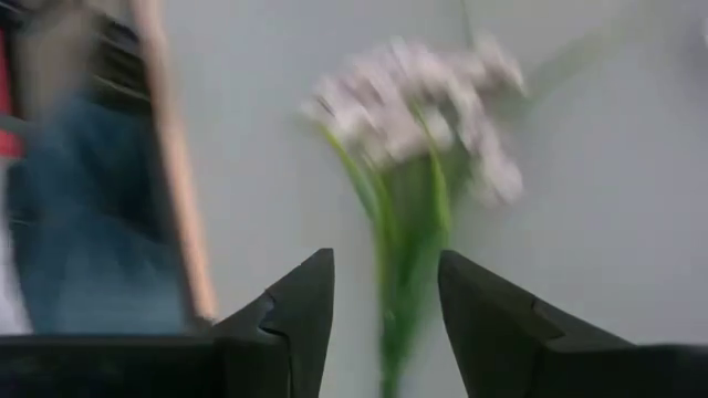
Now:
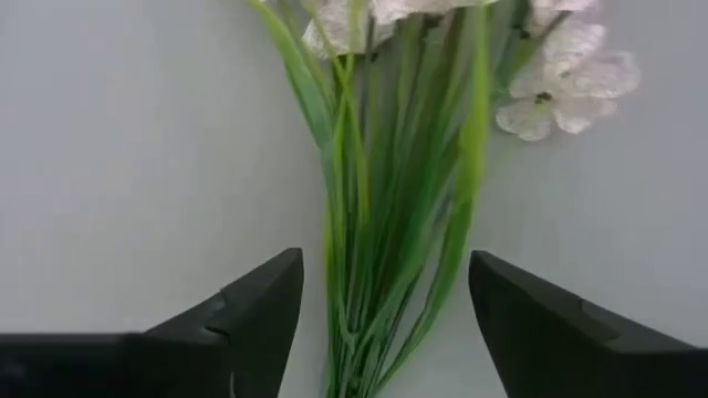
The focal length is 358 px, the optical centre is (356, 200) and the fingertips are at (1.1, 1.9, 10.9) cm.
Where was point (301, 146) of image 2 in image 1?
[360, 218]
